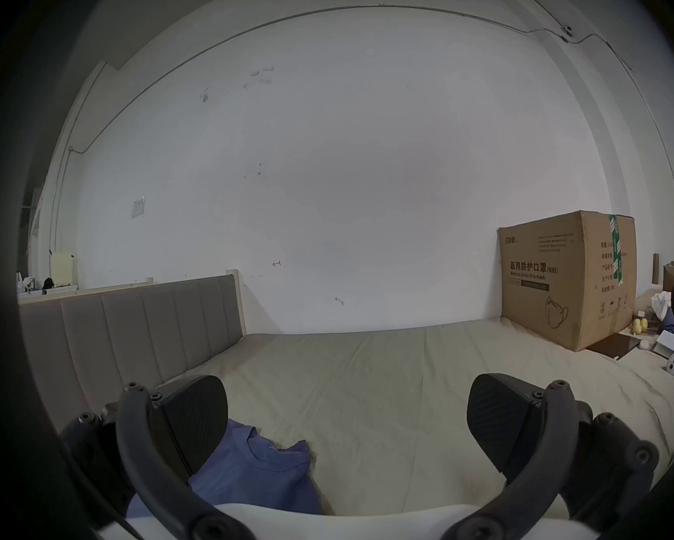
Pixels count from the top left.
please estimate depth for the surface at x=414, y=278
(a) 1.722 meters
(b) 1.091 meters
b
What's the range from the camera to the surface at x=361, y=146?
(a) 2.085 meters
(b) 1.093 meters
b
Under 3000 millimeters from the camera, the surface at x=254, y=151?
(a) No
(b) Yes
b
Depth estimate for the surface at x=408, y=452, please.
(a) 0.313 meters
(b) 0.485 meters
a
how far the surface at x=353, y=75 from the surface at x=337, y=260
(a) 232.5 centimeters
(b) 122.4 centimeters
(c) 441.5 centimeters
b
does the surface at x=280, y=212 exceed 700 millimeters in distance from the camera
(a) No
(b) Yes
b
